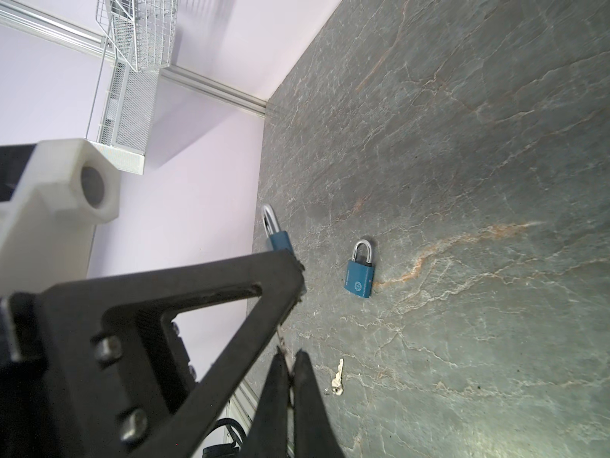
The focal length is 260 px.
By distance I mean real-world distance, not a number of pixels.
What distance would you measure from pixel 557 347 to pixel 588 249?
0.198 ft

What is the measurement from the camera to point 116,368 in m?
0.072

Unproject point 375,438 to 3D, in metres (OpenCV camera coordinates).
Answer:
(0.073, 0.207, 0.284)

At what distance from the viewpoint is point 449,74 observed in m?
0.259

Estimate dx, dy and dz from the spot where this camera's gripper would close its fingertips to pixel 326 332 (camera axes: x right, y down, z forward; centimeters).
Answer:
(3.8, 9.1, 27.9)

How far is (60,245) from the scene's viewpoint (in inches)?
4.22

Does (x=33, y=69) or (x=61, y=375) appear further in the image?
(x=33, y=69)

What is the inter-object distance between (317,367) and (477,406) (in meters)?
0.219

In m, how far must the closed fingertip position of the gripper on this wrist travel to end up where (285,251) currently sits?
0.040

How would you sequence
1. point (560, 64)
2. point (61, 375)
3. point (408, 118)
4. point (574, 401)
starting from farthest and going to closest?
point (408, 118), point (560, 64), point (574, 401), point (61, 375)

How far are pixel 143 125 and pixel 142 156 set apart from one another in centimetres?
6.0

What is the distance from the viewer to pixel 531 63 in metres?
0.203

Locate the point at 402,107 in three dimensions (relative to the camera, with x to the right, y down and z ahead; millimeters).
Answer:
(113, -133, 305)

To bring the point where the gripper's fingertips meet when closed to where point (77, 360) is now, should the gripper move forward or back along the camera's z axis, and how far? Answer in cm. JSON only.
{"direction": "back", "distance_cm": 2.7}

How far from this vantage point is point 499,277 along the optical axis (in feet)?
0.673

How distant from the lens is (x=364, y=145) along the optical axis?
35.5 centimetres

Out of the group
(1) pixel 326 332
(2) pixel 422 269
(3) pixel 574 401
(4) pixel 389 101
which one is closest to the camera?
(3) pixel 574 401

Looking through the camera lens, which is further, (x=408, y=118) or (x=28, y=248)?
(x=408, y=118)

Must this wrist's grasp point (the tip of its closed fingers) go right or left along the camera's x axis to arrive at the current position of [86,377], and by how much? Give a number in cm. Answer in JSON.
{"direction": "left", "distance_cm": 5.3}

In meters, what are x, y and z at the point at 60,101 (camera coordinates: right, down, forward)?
(-0.567, -0.277, 0.551)

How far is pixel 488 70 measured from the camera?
22.9 cm

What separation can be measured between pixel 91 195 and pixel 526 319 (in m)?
0.275

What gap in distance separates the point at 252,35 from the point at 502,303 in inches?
25.85

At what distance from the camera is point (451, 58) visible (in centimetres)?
25.9

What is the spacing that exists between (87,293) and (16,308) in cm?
1.5

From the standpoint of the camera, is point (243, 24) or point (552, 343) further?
point (243, 24)

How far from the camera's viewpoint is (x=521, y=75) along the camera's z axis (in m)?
0.208
